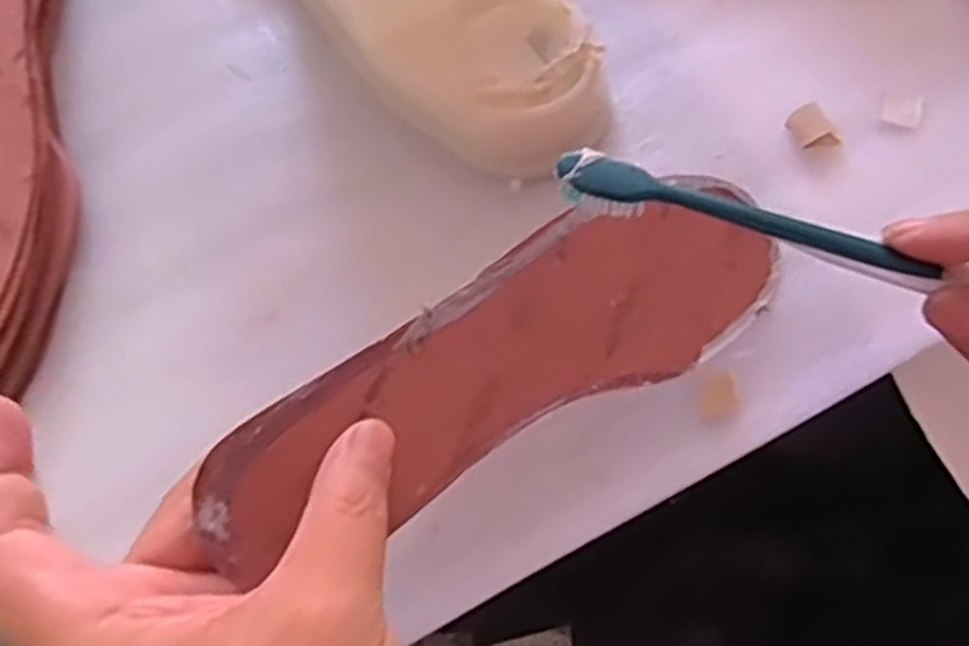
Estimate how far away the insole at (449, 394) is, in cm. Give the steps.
Opposite edges: (202, 538), (763, 236)
True size ≈ 22.7 cm
Apparent size = √((763 - 202)² + (538 - 236)²) = 637 px
Focal length ≈ 860 px
Depth = focal length · true size / apparent size = 860 · 22.7 / 637 = 30.6 cm
